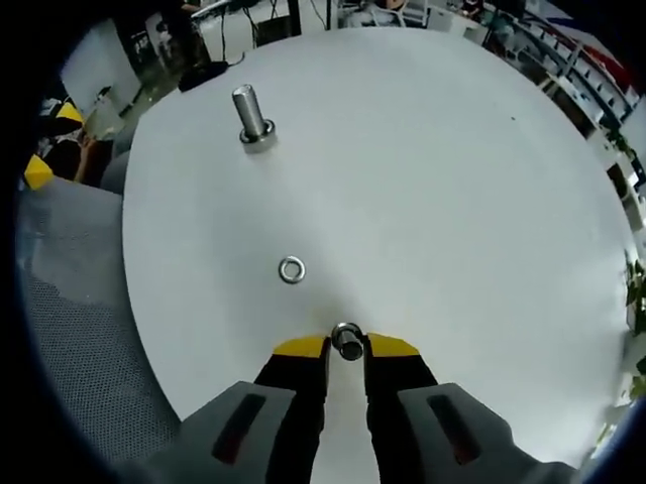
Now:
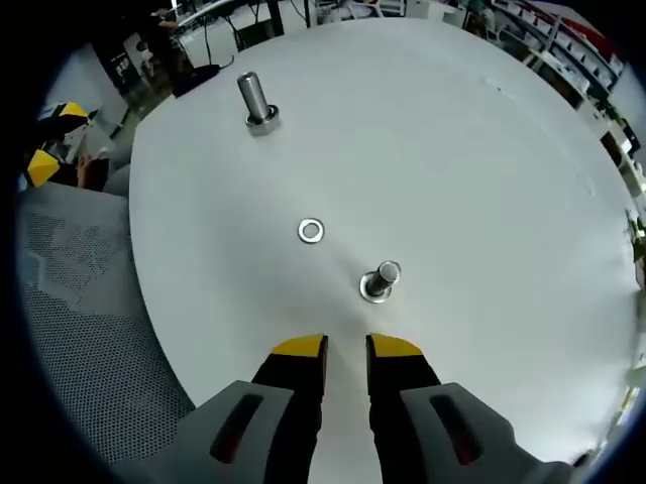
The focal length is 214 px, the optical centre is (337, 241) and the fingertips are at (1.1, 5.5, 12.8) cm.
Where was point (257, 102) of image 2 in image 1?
[253, 118]
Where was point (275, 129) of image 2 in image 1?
[270, 147]
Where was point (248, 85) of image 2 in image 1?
[243, 100]
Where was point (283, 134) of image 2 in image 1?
[279, 152]
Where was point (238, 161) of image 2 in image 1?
[229, 180]
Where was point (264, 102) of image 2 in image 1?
[260, 117]
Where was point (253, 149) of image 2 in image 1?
[247, 167]
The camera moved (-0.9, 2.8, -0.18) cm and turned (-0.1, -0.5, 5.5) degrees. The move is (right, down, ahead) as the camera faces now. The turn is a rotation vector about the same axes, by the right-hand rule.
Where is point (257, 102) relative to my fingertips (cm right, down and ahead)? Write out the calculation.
Same point in image 1: (253, 118)
Lens distortion: too large to triangulate
Depth by eye ≈ 15.7 cm
Right of the camera ≈ -7.3 cm
Down from the camera ≈ -12.9 cm
Offset = (right, down, depth) − fingertips = (-7.3, -12.9, 15.7) − (1.1, 5.5, 12.8) = (-8.4, -18.4, 2.9) cm
Between the fingers? no
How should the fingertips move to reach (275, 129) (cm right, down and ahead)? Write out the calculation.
Same point in image 1: (270, 147)
Lens distortion: too large to triangulate
Depth by eye ≈ 18.9 cm
Right of the camera ≈ -6.3 cm
Down from the camera ≈ -11.4 cm
Offset = (right, down, depth) − fingertips = (-6.3, -11.4, 18.9) − (1.1, 5.5, 12.8) = (-7.4, -16.9, 6.1) cm
Between the fingers? no
